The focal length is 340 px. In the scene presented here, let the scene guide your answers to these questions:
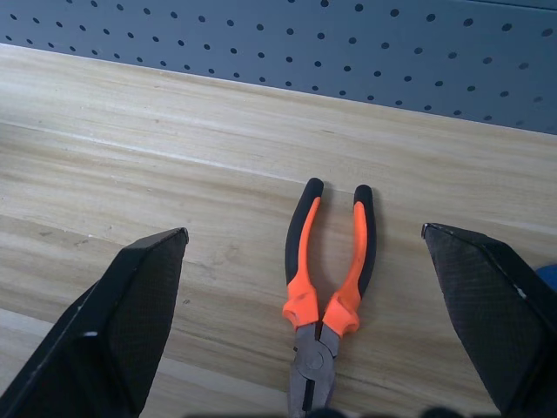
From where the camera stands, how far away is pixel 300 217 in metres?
0.21

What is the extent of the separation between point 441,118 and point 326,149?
102 millimetres

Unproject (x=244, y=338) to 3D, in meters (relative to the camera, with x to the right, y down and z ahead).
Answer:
(-0.016, 0.071, 0.187)

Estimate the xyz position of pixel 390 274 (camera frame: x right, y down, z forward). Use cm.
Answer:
(7.0, 4.0, 20.6)

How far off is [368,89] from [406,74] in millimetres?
30

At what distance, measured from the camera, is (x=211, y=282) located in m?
0.20

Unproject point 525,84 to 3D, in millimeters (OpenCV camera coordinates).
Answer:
(177, -87, 239)

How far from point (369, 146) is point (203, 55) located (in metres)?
0.16

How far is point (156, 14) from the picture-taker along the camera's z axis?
268 millimetres

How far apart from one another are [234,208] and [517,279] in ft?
0.59

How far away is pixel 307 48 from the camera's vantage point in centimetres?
26.1

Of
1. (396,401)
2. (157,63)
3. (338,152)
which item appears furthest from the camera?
(157,63)

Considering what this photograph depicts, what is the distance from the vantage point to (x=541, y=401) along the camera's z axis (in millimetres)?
64

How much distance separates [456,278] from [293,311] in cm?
10.2

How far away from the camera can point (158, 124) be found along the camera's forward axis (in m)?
0.27

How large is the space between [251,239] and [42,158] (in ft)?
0.57

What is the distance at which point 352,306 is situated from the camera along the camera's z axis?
6.97 inches

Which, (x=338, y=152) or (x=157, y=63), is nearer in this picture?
(x=338, y=152)

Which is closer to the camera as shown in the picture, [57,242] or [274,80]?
[57,242]

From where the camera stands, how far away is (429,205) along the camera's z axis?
233 mm

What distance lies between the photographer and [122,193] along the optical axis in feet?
0.78

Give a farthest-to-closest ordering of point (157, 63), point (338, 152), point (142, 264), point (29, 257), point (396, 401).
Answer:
1. point (157, 63)
2. point (338, 152)
3. point (29, 257)
4. point (396, 401)
5. point (142, 264)

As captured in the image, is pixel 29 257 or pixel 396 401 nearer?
pixel 396 401
